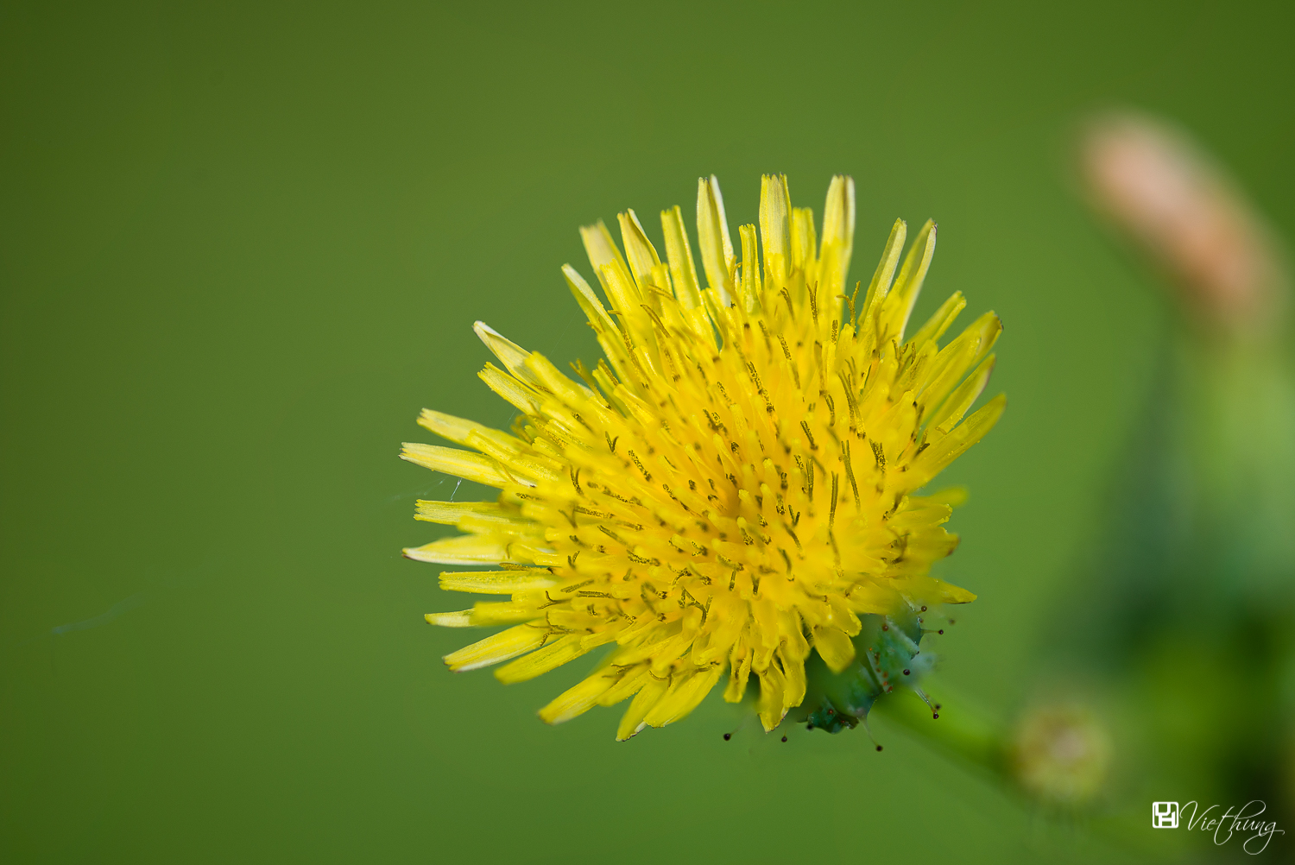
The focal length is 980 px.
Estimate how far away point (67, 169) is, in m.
0.065
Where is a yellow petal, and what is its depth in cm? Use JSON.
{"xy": [714, 237], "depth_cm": 3.2}
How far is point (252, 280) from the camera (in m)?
0.064
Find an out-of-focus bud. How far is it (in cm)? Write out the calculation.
Pixel: (1185, 219)
Endpoints: (1095, 121), (1276, 318)
Apparent size = sqrt((1276 - 1095)^2 + (318 - 121)^2) = 268 px
True size ≈ 1.3 cm
Depth = focal length * true size / apparent size = 980 * 1.3 / 268 = 4.8 cm
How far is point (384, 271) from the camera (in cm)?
6.3
